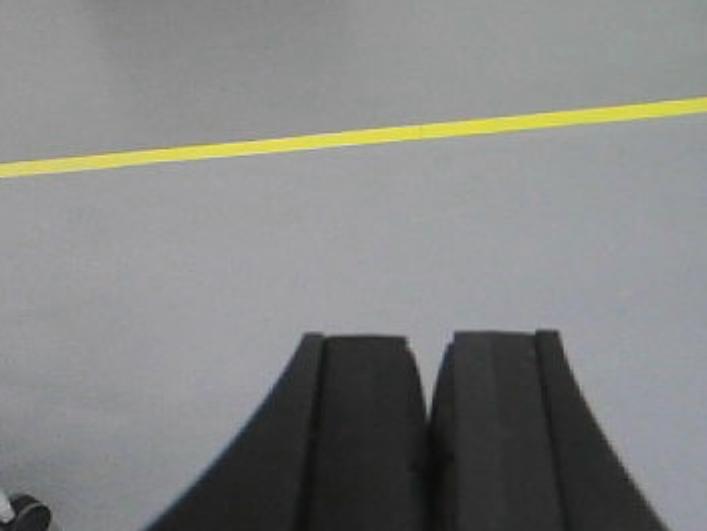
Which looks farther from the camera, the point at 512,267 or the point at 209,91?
the point at 209,91

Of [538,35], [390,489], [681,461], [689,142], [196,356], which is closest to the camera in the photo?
[390,489]

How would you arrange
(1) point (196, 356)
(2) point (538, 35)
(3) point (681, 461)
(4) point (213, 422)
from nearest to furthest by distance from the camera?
1. (3) point (681, 461)
2. (4) point (213, 422)
3. (1) point (196, 356)
4. (2) point (538, 35)

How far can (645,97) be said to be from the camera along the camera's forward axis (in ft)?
6.190

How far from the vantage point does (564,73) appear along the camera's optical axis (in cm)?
202.1

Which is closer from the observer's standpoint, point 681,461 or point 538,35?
point 681,461

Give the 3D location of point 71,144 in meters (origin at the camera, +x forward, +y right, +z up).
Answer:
(2.115, -0.582, 0.254)

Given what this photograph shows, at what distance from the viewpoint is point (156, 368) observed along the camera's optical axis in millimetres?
1509

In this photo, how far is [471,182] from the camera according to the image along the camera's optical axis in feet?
5.757

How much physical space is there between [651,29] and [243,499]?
7.162 ft

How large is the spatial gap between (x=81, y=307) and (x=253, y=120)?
1.960 ft

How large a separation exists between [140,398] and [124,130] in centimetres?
83.5

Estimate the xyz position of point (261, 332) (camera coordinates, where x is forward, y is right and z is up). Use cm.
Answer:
(153.1, -13.6, -9.8)

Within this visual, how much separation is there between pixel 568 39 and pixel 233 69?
0.762 metres

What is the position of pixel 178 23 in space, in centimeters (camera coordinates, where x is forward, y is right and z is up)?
(254.9, -44.8, 62.0)

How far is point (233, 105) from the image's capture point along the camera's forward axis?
2.138m

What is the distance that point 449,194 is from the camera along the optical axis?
1.738 m

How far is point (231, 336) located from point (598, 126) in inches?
31.33

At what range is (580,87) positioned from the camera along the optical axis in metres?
1.964

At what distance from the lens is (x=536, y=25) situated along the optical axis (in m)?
2.218

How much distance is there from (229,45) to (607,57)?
90.9cm

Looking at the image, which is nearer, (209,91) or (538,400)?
(538,400)

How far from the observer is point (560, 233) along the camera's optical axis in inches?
62.72
